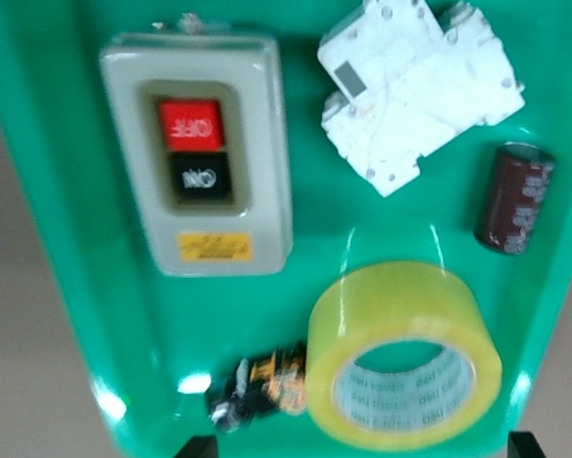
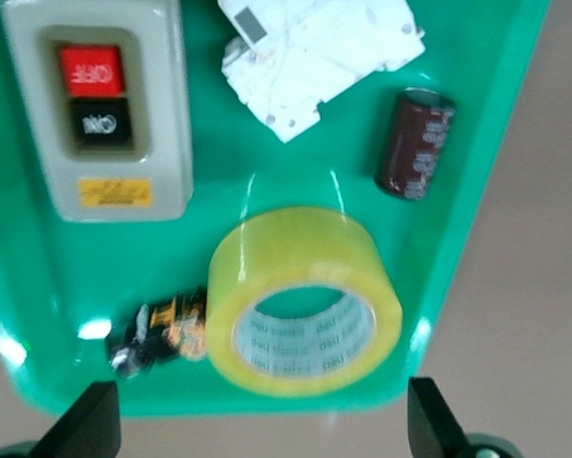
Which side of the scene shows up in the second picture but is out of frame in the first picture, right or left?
right

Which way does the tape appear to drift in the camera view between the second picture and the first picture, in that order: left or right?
right

